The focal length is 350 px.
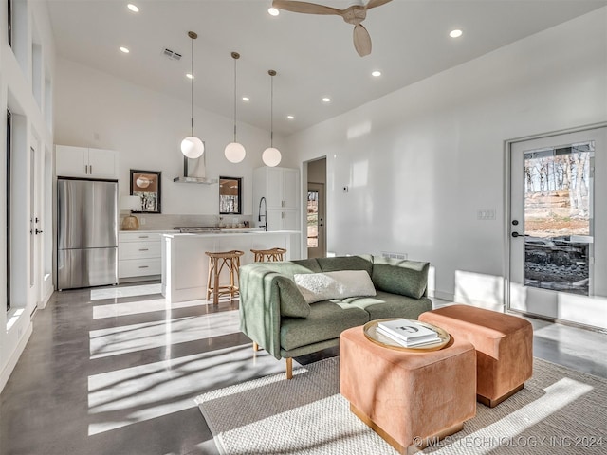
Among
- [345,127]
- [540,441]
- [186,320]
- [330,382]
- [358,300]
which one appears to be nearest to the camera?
[540,441]

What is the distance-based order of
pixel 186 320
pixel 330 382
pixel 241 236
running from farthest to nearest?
pixel 241 236 > pixel 186 320 > pixel 330 382

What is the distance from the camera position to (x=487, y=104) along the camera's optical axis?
4.37 meters

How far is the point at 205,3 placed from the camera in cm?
418

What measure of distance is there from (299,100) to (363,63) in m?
1.84

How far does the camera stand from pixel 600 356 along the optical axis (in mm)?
2871

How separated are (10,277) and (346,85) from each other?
505cm

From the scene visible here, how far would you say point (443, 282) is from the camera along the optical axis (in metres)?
4.92

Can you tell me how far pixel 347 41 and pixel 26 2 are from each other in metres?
3.50

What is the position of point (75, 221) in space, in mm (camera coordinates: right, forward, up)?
(-3741, 5672, 101)

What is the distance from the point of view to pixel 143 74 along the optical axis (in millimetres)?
6391

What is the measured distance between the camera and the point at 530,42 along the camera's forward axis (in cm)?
393

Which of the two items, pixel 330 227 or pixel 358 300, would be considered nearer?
pixel 358 300

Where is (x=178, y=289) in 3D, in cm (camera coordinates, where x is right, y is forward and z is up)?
(-172, 477, -86)

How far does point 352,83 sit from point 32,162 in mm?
4539

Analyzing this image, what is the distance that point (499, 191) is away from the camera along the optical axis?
14.0 ft

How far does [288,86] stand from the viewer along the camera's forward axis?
19.7ft

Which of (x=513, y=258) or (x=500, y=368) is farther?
(x=513, y=258)

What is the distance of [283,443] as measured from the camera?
5.86 feet

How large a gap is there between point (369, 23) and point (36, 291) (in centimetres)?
511

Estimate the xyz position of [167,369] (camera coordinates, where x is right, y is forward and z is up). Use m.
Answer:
(-1.06, 2.68, -1.10)

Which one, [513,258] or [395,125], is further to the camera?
[395,125]

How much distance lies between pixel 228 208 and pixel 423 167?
15.1ft
